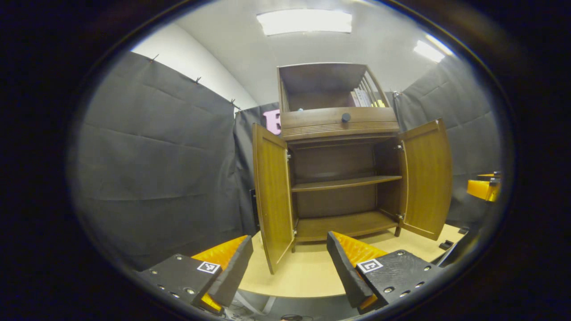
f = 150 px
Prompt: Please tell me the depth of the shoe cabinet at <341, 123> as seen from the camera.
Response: roughly 0.660 meters

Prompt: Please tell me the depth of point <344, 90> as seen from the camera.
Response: roughly 1.083 meters

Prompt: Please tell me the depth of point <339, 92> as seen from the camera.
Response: roughly 1.094 meters

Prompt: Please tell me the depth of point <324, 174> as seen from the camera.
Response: roughly 1.046 meters

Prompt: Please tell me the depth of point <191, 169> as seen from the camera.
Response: roughly 1.009 meters

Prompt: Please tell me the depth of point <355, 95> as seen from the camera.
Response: roughly 0.896 meters

